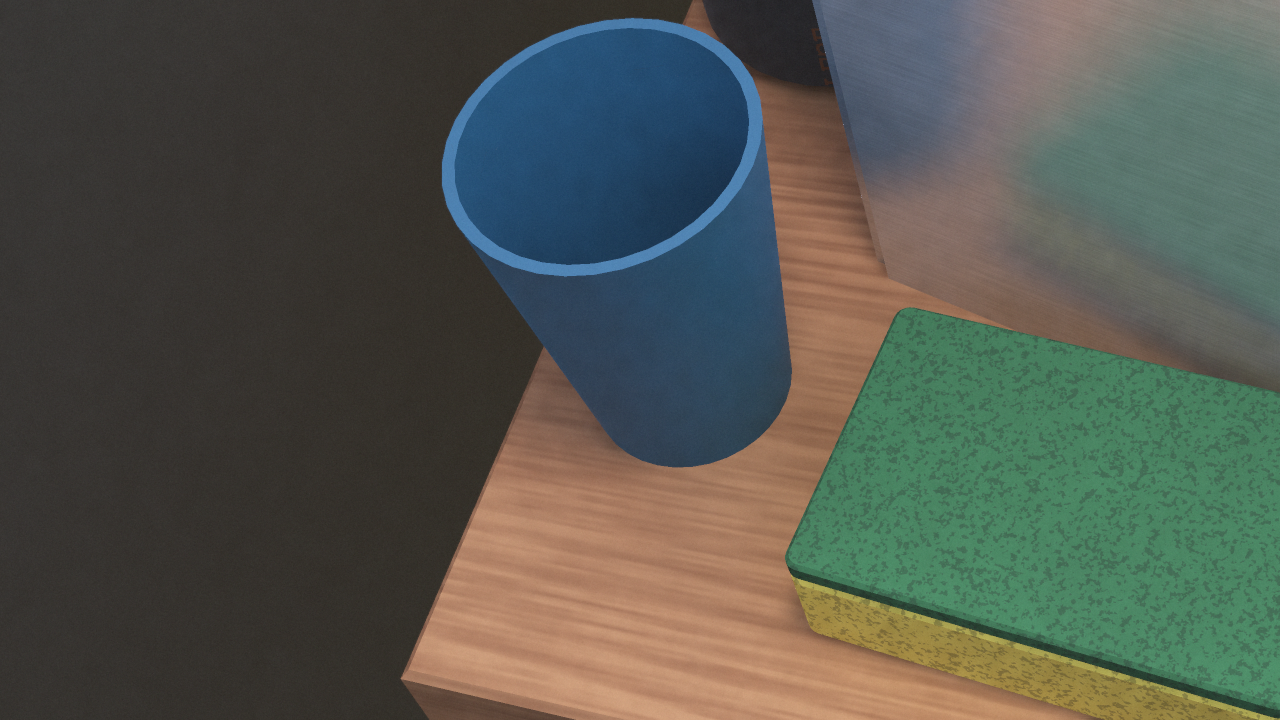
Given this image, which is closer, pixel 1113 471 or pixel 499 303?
pixel 1113 471

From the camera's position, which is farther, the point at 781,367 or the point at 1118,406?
the point at 781,367

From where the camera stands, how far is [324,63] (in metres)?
0.90

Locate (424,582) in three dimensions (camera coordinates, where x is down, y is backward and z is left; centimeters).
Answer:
(10.2, -104.6, 9.9)

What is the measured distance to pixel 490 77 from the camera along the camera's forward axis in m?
0.52

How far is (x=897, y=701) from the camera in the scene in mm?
513

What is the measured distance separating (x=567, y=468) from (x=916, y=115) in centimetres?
12.9

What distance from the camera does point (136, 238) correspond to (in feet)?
2.62

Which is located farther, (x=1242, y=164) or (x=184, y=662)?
(x=184, y=662)

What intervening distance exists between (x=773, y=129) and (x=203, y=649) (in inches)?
14.81

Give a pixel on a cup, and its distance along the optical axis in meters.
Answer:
(619, 185), 0.554 meters

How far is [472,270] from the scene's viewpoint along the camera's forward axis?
104.3cm

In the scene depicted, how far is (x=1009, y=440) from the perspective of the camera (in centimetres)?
50.6

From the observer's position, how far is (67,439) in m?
0.78

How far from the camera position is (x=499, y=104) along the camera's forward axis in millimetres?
521

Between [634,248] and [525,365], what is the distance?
546 millimetres

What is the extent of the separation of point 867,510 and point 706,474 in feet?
0.21

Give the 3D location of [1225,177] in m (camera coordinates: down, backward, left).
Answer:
(-0.037, -0.460, -0.119)
